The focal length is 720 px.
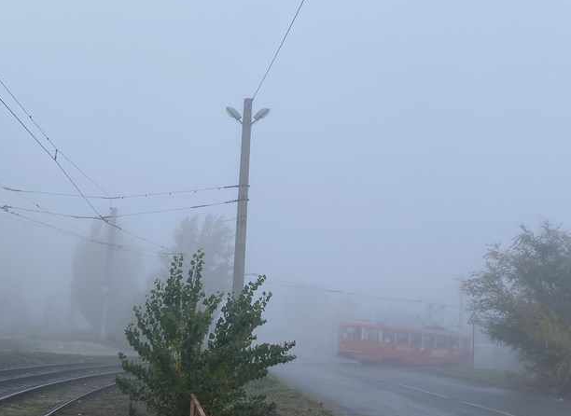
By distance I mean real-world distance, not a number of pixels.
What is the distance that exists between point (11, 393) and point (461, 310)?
55049 mm

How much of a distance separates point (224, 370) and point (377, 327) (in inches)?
1642

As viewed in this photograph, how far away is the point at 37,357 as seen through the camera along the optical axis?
35193mm

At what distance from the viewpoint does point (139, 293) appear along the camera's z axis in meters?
64.8

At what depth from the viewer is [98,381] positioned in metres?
25.2

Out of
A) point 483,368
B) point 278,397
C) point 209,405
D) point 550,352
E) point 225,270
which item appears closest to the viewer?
point 209,405

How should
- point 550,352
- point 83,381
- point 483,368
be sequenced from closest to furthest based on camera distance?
point 83,381 → point 550,352 → point 483,368

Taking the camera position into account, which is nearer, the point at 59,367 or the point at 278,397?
the point at 278,397

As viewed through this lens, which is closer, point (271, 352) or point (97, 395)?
point (271, 352)

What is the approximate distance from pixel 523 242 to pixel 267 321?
23827mm

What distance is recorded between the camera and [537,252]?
3200 cm

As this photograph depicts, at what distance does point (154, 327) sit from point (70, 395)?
9760 millimetres

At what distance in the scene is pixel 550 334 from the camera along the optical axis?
28.5 m

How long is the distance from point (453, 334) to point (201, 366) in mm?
47444

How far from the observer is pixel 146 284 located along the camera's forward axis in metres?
66.9

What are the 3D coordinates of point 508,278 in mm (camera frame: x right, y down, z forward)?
(10169, 3245, 33108)

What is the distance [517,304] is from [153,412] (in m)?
22.9

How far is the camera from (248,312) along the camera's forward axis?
10841mm

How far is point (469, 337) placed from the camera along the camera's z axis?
56158 millimetres

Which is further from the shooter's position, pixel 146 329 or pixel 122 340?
pixel 122 340

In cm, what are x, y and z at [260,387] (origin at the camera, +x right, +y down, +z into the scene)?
(-76, 547, 2169)

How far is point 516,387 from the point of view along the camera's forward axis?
1251 inches

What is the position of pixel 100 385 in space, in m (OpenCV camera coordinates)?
(-6.13, 5.89, 23.45)
